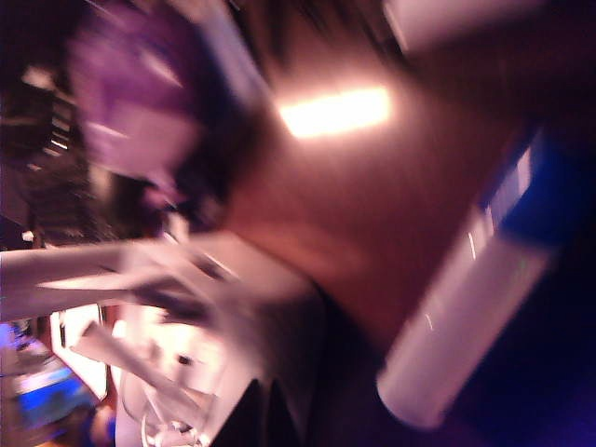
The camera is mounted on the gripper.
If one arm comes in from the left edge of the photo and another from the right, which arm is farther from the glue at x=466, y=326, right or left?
left

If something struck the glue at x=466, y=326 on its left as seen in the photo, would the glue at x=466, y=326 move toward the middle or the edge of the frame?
the edge

